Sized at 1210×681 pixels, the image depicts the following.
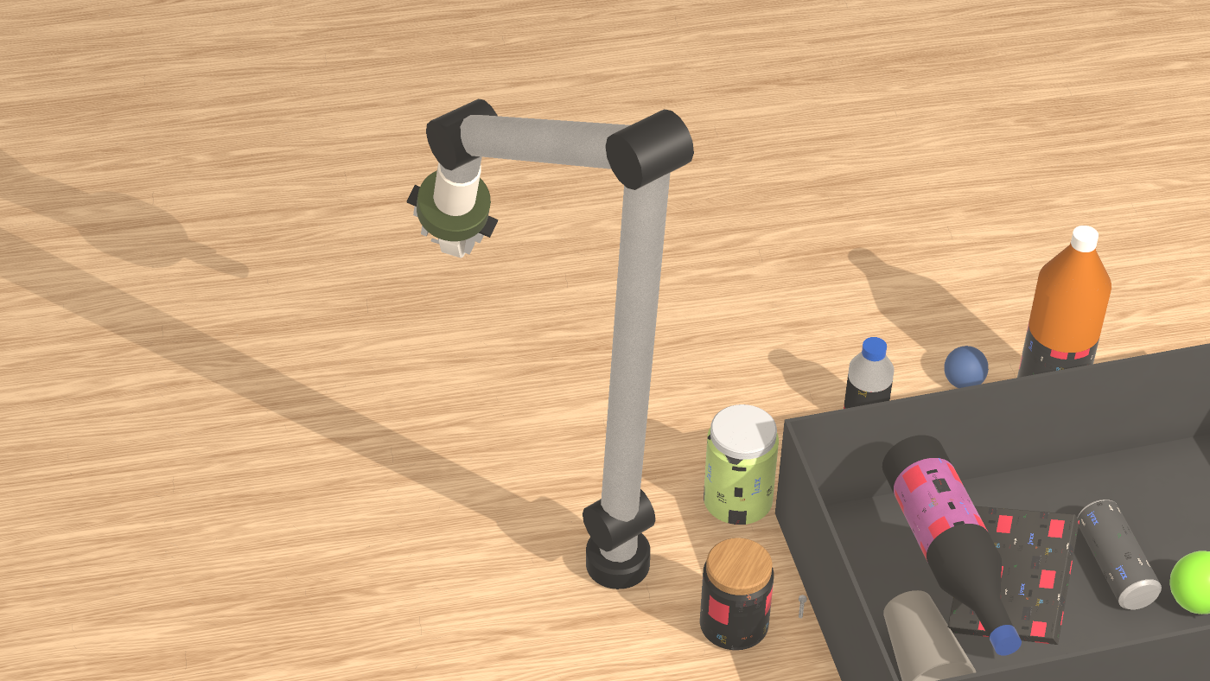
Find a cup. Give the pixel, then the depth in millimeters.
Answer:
(923, 639), 2421 millimeters

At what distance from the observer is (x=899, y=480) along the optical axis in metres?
2.505

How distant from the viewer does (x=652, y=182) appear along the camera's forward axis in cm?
209.9

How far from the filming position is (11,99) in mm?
3205

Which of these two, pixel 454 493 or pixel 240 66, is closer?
pixel 454 493

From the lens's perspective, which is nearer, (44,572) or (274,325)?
(44,572)

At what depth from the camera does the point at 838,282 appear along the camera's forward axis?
2946 millimetres

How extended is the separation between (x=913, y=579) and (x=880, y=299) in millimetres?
484

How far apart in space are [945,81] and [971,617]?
108.2 centimetres

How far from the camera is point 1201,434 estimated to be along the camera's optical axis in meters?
2.747

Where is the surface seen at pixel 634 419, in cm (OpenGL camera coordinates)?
(3.3, -8.7, -236.4)

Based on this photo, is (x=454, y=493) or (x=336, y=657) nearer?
(x=336, y=657)

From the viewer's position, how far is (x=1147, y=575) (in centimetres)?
252.0

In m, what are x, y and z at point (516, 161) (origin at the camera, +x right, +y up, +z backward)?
(-0.128, 0.259, -3.118)

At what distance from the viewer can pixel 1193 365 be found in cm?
264.4

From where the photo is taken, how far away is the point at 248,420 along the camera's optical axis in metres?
2.755

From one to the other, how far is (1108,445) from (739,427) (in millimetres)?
495

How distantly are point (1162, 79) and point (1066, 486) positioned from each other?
0.864 m
